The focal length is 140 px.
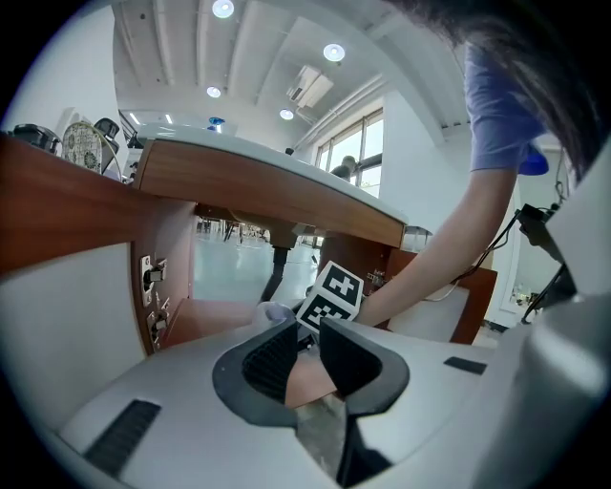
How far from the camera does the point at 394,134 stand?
7.555 ft

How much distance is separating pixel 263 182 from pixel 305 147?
7.03 meters

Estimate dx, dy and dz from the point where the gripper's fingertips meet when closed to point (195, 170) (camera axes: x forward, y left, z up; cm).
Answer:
(2.7, 14.5, 14.7)

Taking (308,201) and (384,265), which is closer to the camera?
(308,201)

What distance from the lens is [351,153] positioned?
3863 millimetres

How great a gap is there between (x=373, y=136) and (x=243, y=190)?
4621 mm

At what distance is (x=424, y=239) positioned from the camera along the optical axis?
5.505 feet

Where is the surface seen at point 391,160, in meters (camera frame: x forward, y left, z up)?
(2.413, -1.677, 1.748)

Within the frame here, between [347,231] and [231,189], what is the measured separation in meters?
0.20

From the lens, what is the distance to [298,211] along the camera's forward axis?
211 millimetres

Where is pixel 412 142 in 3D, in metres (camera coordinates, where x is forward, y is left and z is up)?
(2.002, -1.959, 1.973)

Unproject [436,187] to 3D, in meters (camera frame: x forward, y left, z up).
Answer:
(1.737, -2.022, 0.950)

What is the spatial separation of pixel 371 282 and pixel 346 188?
314 millimetres

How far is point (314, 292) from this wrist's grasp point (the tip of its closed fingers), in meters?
0.07

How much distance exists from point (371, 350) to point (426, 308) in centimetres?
36.3

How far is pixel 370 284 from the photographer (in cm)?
43.3

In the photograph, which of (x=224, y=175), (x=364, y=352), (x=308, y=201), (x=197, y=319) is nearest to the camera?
(x=364, y=352)

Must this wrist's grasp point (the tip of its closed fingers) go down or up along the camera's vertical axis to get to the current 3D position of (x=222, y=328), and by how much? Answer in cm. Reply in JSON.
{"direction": "down", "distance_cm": 13.1}

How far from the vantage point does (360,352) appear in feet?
0.21

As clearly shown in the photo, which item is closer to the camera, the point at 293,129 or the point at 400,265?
the point at 400,265

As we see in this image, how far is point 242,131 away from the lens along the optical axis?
4490 millimetres

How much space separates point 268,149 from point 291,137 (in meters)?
6.86

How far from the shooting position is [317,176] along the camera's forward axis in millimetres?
217

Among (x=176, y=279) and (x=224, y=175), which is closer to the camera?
(x=224, y=175)

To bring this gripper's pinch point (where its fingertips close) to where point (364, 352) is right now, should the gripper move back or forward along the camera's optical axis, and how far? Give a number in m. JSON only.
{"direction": "back", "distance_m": 0.047}

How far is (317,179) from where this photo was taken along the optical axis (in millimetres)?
218

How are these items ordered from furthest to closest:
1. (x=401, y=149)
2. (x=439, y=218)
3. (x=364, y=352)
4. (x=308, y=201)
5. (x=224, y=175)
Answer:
(x=401, y=149) → (x=439, y=218) → (x=308, y=201) → (x=224, y=175) → (x=364, y=352)
